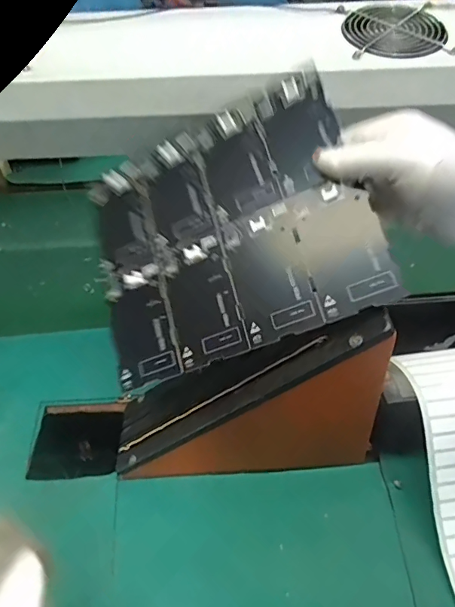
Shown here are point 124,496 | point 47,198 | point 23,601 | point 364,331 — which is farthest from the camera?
point 47,198

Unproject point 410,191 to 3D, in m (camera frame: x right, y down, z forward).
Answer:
(0.121, -0.074, 0.304)

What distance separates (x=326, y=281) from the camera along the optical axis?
0.323 m

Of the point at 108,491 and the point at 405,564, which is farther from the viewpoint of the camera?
the point at 108,491

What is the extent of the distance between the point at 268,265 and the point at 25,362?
34.6cm

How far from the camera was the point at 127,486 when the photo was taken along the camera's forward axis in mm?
420

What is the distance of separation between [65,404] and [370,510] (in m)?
0.326

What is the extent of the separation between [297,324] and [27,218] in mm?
612

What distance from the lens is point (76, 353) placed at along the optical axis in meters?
0.545

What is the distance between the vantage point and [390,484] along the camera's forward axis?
40.3cm

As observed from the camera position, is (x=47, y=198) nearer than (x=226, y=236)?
No

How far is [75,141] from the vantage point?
551 mm

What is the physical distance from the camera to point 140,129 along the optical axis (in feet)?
1.723

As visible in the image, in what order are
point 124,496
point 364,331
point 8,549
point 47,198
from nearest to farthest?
1. point 8,549
2. point 364,331
3. point 124,496
4. point 47,198

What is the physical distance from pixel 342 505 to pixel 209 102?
43.0 cm

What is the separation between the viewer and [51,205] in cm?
78.6

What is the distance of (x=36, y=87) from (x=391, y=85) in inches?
15.52

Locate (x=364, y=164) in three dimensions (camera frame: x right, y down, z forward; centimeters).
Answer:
(9.2, -9.3, 30.7)

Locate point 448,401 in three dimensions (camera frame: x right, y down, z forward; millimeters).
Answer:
(176, 78, 366)

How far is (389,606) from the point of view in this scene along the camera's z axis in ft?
1.116

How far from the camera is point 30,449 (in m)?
0.462

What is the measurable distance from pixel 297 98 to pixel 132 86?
22.6 cm

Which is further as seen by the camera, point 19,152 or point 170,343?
point 19,152
